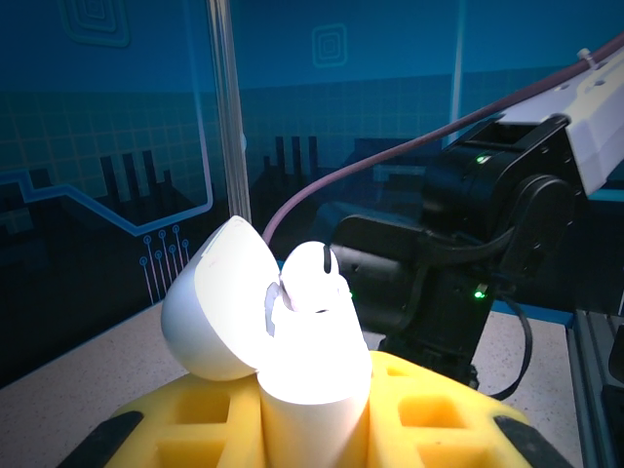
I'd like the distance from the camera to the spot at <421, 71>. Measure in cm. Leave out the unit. 67.7
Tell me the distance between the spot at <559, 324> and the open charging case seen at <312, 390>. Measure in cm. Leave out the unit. 70.1
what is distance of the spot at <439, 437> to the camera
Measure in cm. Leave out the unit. 5.8
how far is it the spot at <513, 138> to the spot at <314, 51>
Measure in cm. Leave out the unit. 63.3
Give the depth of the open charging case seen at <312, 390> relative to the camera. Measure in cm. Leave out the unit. 6.5
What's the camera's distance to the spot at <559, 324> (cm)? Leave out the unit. 62.1
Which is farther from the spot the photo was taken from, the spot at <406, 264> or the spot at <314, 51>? spot at <314, 51>
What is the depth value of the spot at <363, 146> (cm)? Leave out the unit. 77.2
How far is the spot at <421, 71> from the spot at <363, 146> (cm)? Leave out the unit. 17.5
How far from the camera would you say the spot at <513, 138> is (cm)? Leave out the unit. 22.1
